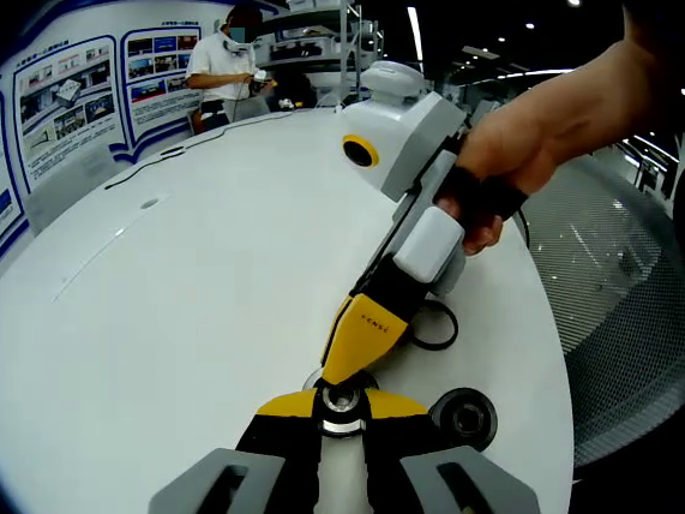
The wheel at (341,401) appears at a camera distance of 0.120 meters.
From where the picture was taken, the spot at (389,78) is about 0.125 meters away.
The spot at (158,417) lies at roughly 0.109 meters from the camera.
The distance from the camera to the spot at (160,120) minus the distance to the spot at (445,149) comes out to 1.476 meters.
